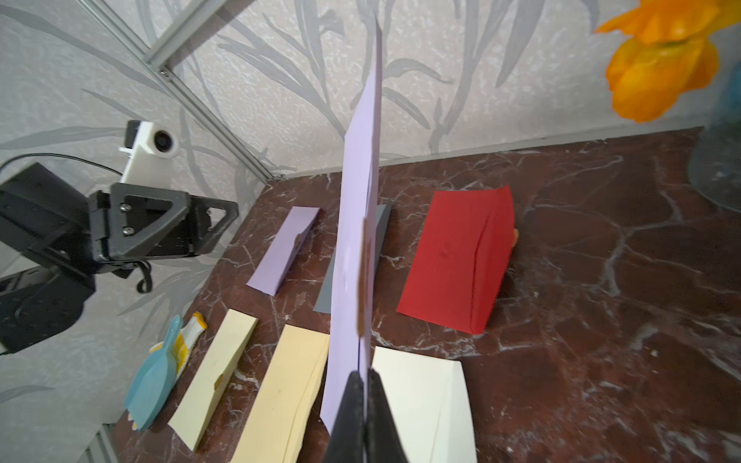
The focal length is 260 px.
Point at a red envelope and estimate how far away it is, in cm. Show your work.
Position in the image: (459, 267)
Opposite edges: (439, 324), (483, 190)
Span in the image = sqrt((483 - 439)^2 + (324 - 190)^2) = 141 px
Actual span ≈ 21.8 cm
Depth = focal length * actual span / span in the image = 260 * 21.8 / 141 = 40.2 cm
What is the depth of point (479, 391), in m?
0.295
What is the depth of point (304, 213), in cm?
66.0
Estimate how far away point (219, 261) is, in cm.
75.4
